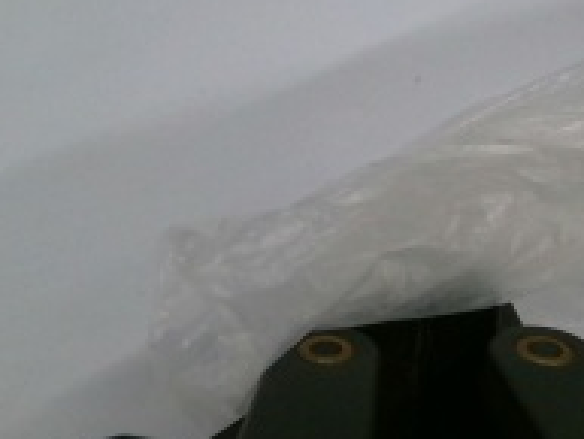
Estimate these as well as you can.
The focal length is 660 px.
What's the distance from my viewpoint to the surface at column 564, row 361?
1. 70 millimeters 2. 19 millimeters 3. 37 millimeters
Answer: 1. 70 millimeters
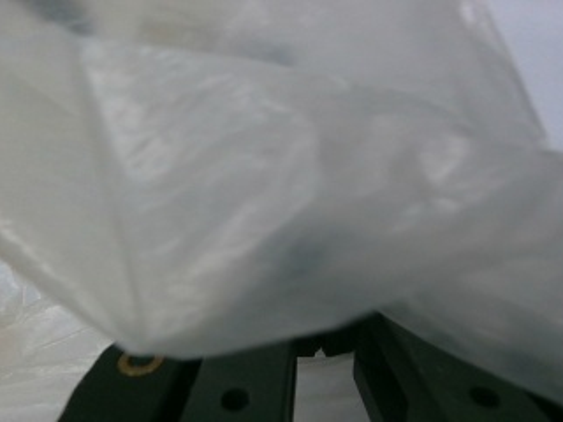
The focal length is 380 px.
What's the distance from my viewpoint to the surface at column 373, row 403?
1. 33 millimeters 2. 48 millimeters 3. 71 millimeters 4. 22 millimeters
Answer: 3. 71 millimeters
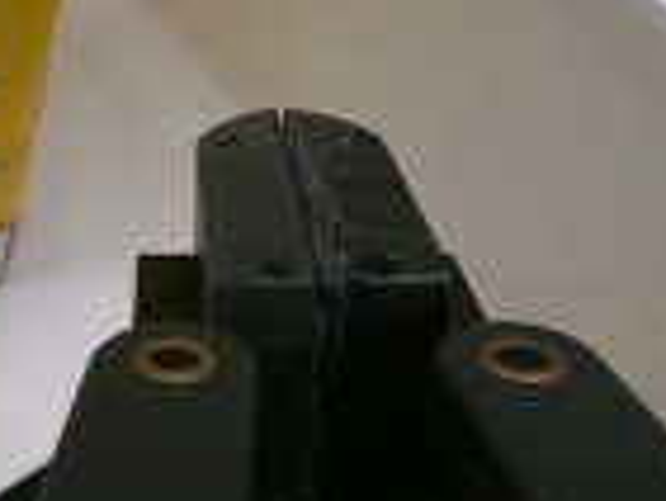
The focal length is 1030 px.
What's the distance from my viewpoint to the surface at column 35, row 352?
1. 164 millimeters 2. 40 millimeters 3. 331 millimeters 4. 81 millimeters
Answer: 1. 164 millimeters
